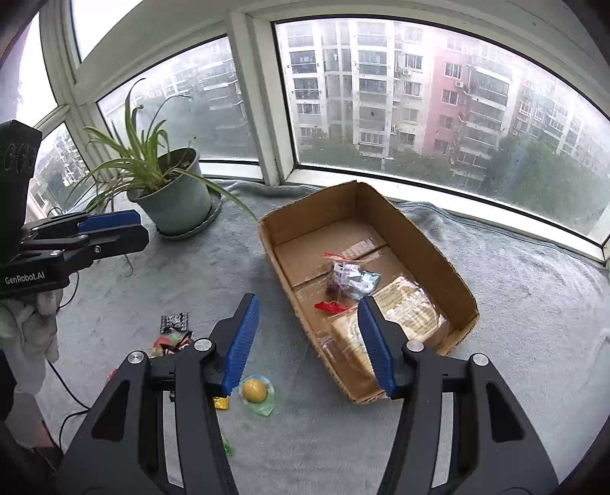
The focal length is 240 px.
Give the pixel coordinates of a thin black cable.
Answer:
[66, 387]

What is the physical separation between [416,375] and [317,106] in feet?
1.26

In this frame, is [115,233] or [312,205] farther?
[312,205]

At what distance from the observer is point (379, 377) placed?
74 mm

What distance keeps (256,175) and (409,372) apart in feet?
1.48

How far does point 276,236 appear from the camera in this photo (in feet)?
1.10

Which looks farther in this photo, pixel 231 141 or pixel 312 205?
pixel 231 141

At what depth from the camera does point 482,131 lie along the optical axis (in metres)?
0.26

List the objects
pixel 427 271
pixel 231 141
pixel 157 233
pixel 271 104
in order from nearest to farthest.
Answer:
1. pixel 427 271
2. pixel 271 104
3. pixel 157 233
4. pixel 231 141

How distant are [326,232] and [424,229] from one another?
6.27 inches

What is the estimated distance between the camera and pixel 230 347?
0.08m

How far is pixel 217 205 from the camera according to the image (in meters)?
0.43

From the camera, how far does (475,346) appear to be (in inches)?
8.54

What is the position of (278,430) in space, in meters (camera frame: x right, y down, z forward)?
(-0.030, 0.206, 0.192)

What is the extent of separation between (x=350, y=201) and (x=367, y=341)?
0.29 meters

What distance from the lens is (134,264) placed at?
1.194 feet

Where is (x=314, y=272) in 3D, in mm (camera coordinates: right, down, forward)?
(11, 42, 313)

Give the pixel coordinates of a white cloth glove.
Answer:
[29, 328]

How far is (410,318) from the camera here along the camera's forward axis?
0.706 feet
